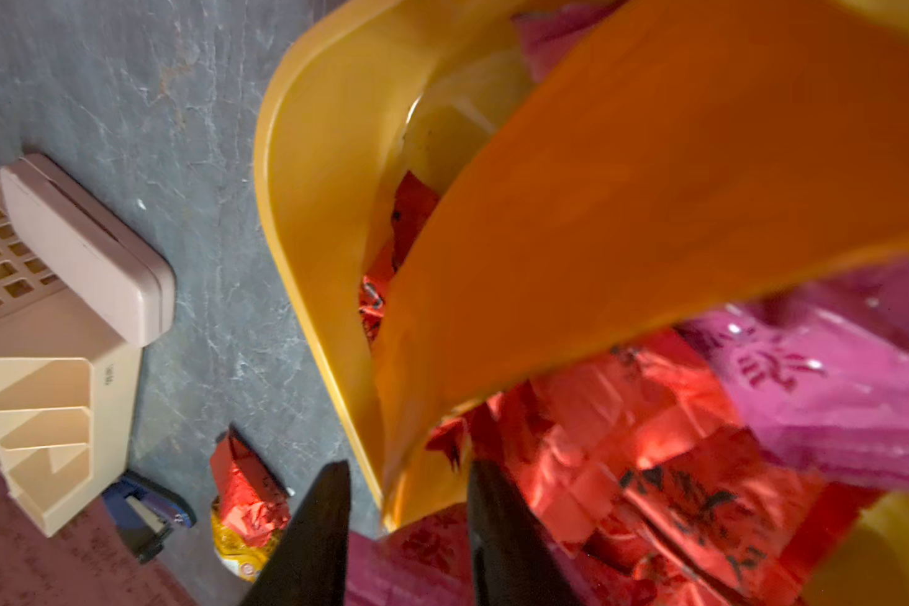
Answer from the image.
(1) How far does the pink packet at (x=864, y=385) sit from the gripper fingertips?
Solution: 9.5cm
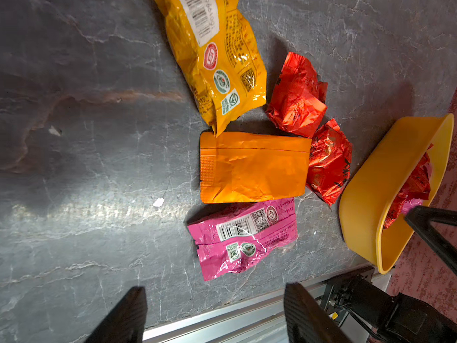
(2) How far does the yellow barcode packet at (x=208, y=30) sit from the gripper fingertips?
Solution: 12.9cm
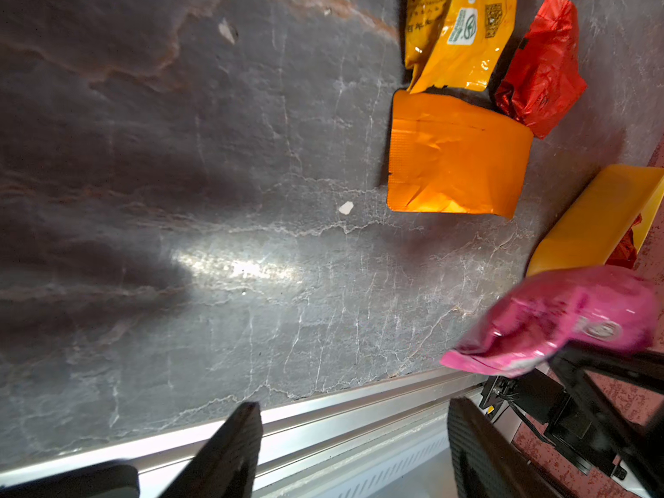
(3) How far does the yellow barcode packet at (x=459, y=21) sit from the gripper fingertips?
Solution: 14.3cm
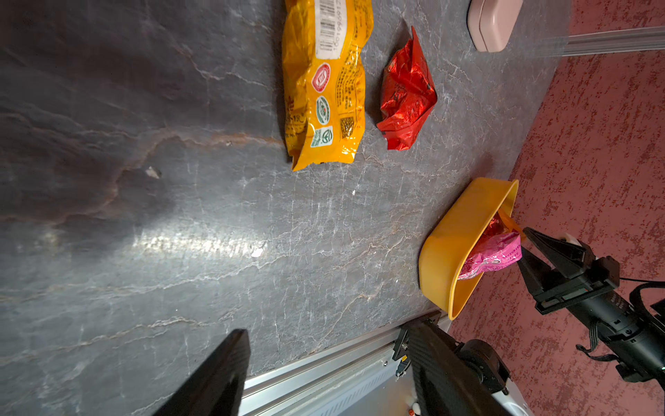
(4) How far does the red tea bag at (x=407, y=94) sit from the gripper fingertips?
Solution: 16.7cm
